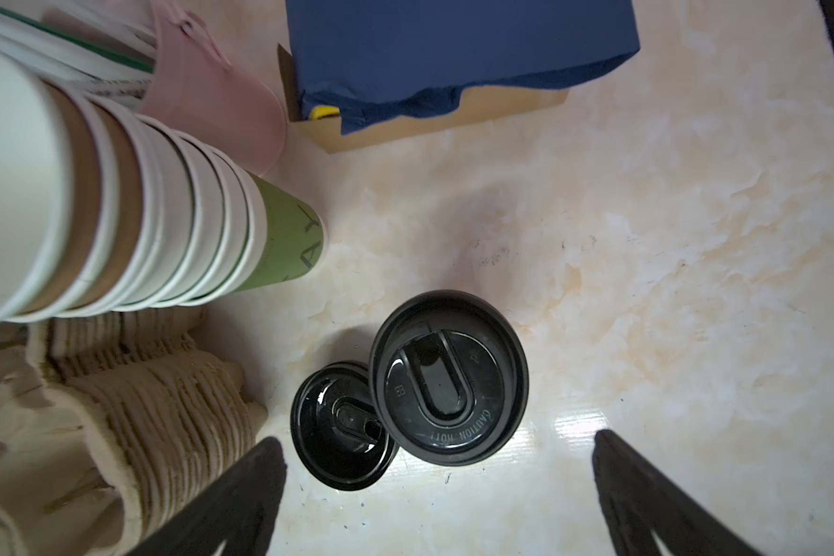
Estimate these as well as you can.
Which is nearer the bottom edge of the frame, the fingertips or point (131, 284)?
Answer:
the fingertips
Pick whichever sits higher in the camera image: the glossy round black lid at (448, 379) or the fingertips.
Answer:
the glossy round black lid at (448, 379)
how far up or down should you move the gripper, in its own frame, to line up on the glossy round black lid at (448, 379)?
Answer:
1.2 inches down
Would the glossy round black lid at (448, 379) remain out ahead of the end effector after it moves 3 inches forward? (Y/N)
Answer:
N
